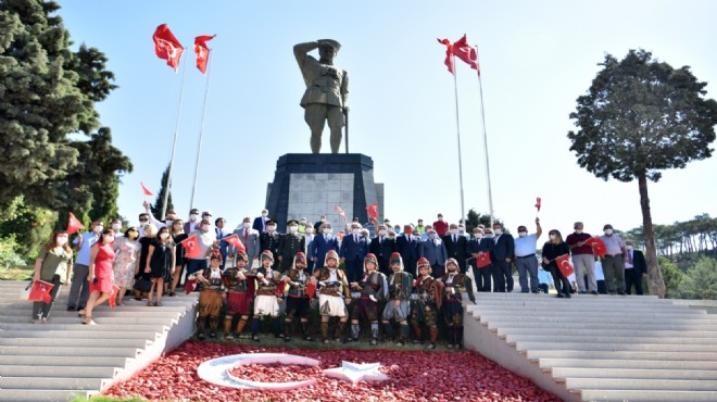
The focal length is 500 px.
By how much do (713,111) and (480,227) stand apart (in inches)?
693

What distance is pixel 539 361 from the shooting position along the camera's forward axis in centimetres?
688

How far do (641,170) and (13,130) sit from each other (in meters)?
23.6

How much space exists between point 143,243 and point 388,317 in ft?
14.1

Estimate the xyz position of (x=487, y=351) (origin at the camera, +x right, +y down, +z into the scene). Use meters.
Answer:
(2.09, 2.45, 8.18)

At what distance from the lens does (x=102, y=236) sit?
7.63 meters

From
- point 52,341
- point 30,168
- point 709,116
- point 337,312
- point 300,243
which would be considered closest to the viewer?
point 52,341

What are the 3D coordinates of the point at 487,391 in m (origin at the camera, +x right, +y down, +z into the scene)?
(1.65, 2.44, 6.45)

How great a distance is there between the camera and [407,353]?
8102mm

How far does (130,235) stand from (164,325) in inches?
66.7

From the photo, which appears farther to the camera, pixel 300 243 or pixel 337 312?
pixel 300 243

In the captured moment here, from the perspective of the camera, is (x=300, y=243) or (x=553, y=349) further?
(x=300, y=243)

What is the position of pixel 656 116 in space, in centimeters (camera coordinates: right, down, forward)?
(1317, -372, 2222)

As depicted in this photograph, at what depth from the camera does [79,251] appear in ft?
27.9

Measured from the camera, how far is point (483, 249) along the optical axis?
34.2ft

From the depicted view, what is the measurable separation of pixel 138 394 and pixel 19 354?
2115 millimetres

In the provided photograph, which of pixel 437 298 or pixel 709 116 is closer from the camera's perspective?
pixel 437 298

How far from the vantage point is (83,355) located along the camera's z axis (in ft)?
21.6

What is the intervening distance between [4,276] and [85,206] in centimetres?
362

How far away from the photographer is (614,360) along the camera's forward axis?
7074mm

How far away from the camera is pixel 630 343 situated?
7.72 metres

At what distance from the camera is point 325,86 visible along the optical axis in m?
17.9

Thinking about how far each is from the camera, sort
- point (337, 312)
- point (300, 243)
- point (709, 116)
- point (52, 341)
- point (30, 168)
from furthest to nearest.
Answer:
point (709, 116) → point (30, 168) → point (300, 243) → point (337, 312) → point (52, 341)
